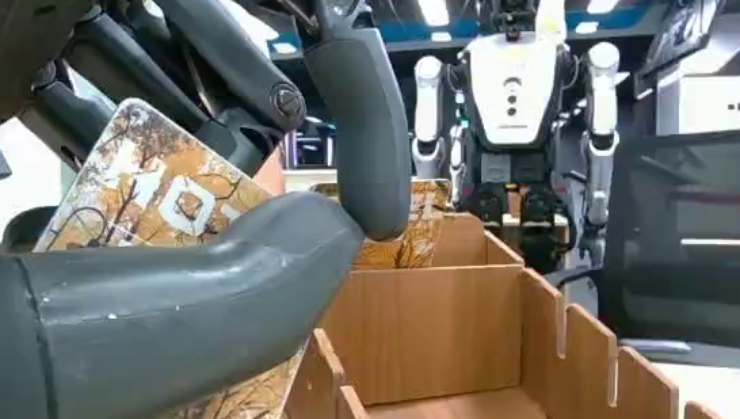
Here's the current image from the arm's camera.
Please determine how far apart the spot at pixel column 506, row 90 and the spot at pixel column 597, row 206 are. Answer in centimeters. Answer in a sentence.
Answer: A string stretched from the spot at pixel column 506, row 90 to the spot at pixel column 597, row 206 would measure 53.1 cm.
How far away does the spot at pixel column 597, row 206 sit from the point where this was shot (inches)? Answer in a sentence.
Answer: The camera is separated from the spot at pixel column 597, row 206 by 86.4 in.
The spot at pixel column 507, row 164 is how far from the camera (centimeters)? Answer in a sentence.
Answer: Looking through the camera, the spot at pixel column 507, row 164 is about 226.7 cm away.
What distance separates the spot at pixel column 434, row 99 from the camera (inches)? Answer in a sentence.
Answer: The range from the camera to the spot at pixel column 434, row 99 is 93.8 in.
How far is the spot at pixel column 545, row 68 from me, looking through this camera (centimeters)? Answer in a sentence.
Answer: In this image, the depth of the spot at pixel column 545, row 68 is roughly 215.8 cm.
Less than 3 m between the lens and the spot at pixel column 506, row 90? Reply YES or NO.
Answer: YES
